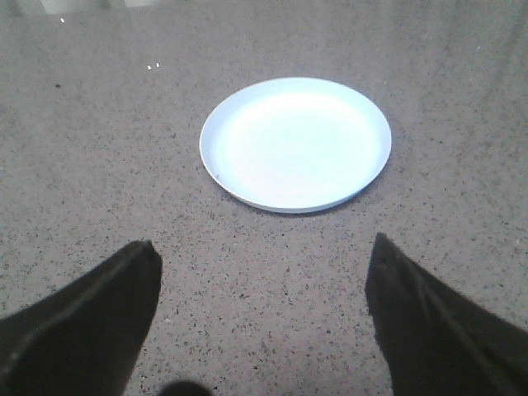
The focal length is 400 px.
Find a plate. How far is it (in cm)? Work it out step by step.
Pixel: (294, 144)
Edges: (200, 145), (390, 145)
Size in the image = 390 − 200 = 190 px
Actual size ≈ 18.2 cm
Distance from the camera = focal length × actual size / size in the image = 400 × 18.2 / 190 = 38.3 cm
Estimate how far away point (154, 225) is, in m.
0.357
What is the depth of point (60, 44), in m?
0.582
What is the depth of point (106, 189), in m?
0.389
